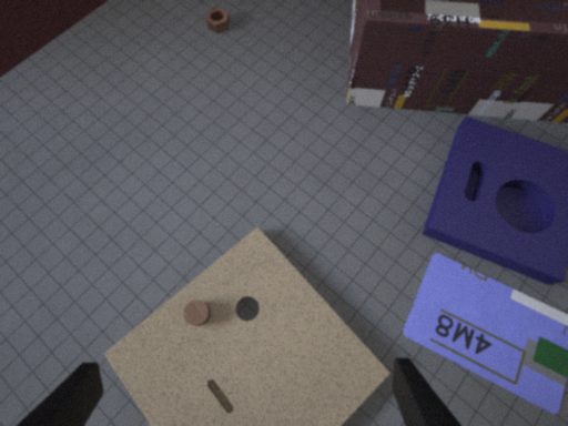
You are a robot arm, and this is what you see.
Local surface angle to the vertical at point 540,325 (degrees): 90 deg
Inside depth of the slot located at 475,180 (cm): 1 centimetre
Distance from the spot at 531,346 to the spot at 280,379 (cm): 14 centimetres
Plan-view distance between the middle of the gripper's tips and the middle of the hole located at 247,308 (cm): 3 centimetres
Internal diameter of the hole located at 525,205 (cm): 3 centimetres
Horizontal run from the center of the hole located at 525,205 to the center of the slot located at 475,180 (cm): 3 centimetres
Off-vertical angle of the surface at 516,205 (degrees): 90 deg
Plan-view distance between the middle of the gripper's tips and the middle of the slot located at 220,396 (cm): 3 centimetres
